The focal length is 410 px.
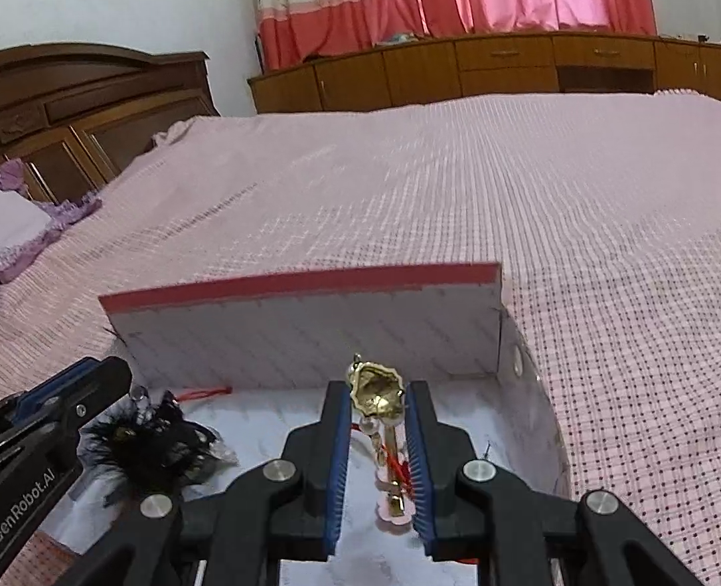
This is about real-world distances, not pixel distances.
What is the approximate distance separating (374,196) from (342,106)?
5.695 feet

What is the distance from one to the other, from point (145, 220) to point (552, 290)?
0.678m

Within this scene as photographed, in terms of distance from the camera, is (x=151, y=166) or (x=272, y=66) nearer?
(x=151, y=166)

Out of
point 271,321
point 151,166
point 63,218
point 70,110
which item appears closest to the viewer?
point 271,321

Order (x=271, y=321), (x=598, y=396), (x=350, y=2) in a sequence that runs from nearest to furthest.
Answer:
(x=598, y=396)
(x=271, y=321)
(x=350, y=2)

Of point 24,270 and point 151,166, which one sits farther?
point 151,166

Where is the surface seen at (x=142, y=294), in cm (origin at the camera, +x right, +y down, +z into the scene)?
(-14.6, 0.1, 24.6)

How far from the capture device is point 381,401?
0.127m

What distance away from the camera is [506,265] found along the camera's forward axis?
32.4cm

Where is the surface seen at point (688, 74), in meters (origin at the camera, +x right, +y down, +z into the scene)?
(1.700, -1.151, 1.373)

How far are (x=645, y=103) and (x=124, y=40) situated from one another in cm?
176.3

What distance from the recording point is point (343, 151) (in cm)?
78.0

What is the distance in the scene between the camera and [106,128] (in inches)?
40.00

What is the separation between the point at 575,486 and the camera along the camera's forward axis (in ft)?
0.520

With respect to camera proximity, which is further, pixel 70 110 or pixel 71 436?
pixel 70 110

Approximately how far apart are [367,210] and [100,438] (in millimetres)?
379

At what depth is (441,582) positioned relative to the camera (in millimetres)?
139

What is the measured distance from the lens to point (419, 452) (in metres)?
0.091

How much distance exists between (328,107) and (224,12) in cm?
83.3

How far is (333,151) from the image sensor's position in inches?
31.27

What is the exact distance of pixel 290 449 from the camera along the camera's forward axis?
0.090m

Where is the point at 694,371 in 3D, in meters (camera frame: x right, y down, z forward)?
(0.201, 0.048, 0.182)

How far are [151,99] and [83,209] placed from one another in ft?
2.665
